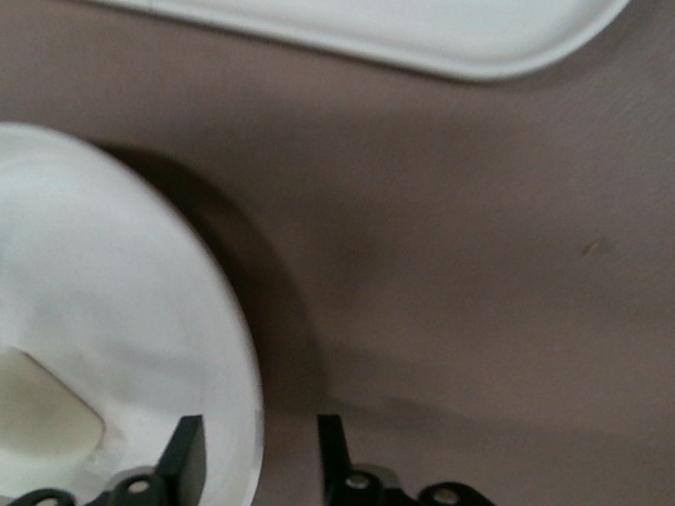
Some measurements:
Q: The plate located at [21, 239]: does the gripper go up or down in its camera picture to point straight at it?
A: up
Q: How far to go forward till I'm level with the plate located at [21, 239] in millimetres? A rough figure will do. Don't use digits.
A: fifty-seven millimetres
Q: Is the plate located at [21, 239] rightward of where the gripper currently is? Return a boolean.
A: false
